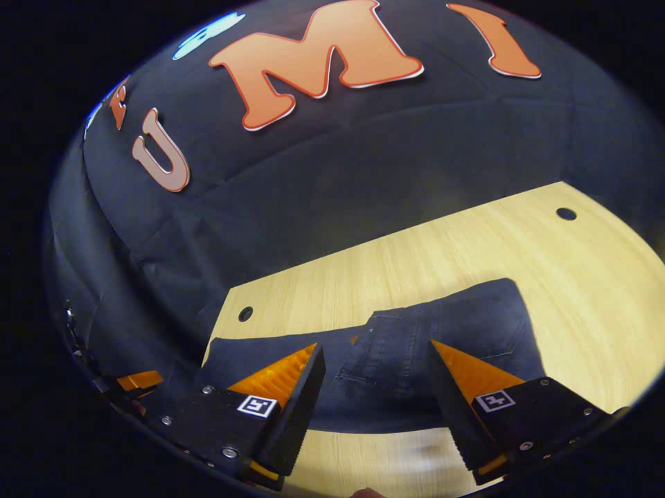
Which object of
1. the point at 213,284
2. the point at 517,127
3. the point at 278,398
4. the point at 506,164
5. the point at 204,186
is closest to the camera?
the point at 278,398

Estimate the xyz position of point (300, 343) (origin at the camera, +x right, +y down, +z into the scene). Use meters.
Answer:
(-0.064, 0.192, 0.366)

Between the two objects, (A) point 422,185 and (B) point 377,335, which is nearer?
(B) point 377,335

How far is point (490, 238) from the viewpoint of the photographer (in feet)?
1.256

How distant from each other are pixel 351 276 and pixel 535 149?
0.590 meters

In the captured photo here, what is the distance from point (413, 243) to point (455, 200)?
0.519 feet

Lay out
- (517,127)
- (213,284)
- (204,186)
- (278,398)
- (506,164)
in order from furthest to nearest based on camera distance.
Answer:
1. (213,284)
2. (204,186)
3. (506,164)
4. (517,127)
5. (278,398)

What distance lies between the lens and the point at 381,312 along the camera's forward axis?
362 millimetres

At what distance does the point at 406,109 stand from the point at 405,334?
0.437m

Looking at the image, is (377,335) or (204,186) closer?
(377,335)

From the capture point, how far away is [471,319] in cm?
25.2

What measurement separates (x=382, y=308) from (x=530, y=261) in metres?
0.307

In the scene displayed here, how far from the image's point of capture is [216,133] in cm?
37.7

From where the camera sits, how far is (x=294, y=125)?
0.359 m

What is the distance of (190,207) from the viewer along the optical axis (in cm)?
54.4

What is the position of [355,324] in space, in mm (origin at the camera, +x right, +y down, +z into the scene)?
(40, 158, 387)

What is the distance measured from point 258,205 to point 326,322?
1.137 ft

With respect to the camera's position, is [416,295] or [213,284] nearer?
[416,295]

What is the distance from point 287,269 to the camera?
0.690m

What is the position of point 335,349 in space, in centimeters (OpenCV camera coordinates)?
(0.0, 18.3, 32.3)

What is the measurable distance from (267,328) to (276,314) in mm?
49

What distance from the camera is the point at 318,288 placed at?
524mm

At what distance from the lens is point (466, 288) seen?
31.3 cm
